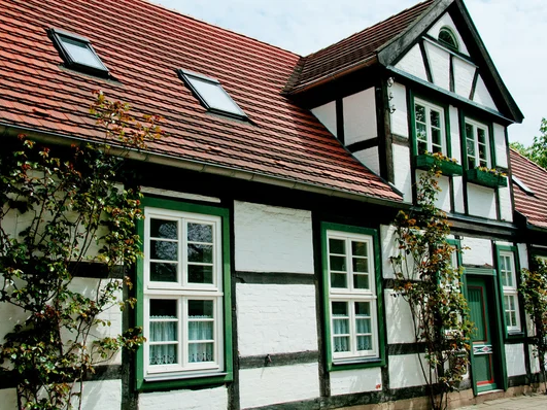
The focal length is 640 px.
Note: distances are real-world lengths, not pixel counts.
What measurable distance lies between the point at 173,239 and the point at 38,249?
1682 millimetres

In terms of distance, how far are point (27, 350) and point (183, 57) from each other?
6.25 meters

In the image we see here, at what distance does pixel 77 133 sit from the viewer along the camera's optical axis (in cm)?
649

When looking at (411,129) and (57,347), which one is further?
(411,129)

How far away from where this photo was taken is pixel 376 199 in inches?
365

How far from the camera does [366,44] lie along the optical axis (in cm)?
1186

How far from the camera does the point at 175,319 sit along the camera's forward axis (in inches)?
279

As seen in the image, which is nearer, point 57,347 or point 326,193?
point 57,347

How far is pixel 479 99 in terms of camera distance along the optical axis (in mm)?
12639

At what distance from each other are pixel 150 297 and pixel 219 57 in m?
5.80

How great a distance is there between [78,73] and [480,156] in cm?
785

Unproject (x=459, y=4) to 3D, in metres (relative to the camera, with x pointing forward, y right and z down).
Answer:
(12.53, 3.66, -3.93)

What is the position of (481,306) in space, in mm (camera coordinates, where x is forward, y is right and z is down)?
(11565, 3770, 1839)

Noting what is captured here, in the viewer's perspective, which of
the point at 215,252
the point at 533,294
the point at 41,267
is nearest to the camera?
the point at 41,267

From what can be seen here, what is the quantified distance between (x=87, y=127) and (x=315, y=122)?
17.1ft

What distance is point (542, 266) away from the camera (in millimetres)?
12601

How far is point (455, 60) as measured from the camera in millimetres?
12333

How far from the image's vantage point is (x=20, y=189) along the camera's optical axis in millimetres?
6029

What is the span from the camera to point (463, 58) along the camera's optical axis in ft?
41.0

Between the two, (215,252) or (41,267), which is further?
(215,252)

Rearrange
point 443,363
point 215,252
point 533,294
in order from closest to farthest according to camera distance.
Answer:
point 215,252 → point 443,363 → point 533,294

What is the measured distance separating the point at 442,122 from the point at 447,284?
9.76 ft

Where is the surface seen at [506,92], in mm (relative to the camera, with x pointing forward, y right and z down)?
(12991, 4741, -2297)
